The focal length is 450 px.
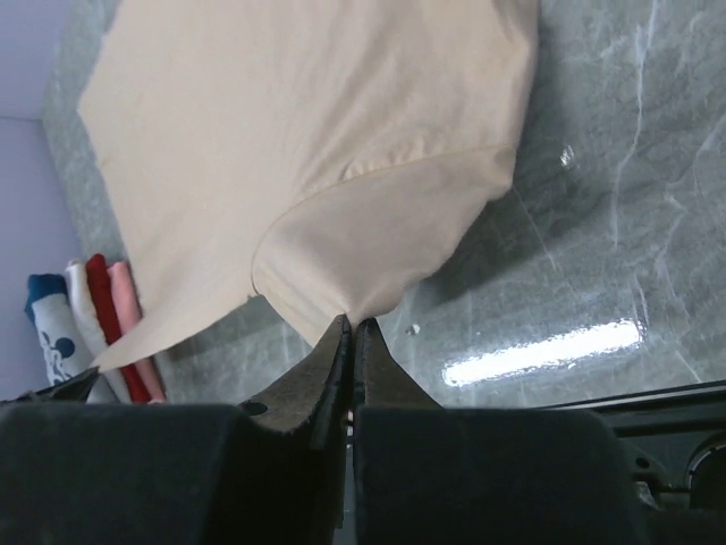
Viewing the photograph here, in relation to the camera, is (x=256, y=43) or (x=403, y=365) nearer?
(x=403, y=365)

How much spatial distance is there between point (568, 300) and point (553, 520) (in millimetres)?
253

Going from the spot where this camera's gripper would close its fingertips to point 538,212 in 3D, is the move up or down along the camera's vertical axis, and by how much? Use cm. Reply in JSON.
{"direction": "up", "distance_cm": 5.2}

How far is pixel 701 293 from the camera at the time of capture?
0.217 metres

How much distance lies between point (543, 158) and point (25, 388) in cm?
87.2

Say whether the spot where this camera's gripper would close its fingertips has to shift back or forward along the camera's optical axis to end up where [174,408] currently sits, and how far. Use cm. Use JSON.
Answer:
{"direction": "back", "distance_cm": 11.5}

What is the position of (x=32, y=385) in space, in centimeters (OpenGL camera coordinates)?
(-57.5, -19.5, -74.6)

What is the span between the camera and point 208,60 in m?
0.448

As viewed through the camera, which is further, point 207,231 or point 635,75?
point 207,231

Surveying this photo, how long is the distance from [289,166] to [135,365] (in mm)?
453

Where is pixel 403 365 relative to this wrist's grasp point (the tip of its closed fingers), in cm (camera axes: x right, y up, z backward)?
(3.0, -5.6, -20.3)

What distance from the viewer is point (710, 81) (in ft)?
0.660

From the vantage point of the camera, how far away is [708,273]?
0.703 ft

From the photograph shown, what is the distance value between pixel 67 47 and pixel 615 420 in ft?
2.831

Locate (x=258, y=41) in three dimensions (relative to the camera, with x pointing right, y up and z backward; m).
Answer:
(-0.102, 0.203, -0.394)

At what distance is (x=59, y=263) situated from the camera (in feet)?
2.730

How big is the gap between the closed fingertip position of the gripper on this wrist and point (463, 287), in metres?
0.170

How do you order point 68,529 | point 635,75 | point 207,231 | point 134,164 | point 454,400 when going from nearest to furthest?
point 68,529, point 635,75, point 454,400, point 207,231, point 134,164

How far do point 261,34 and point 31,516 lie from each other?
431 millimetres

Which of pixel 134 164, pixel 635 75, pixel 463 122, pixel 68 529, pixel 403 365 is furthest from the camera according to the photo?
pixel 134 164

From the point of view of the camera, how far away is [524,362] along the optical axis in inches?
11.24

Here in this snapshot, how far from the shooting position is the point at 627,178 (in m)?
0.229

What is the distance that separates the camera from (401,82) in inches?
12.06

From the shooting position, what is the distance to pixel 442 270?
0.313m

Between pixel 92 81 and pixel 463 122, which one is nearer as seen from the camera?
pixel 463 122

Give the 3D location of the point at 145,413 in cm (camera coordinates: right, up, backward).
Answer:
(-1.7, -1.1, -3.4)

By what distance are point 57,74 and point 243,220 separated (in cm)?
55.3
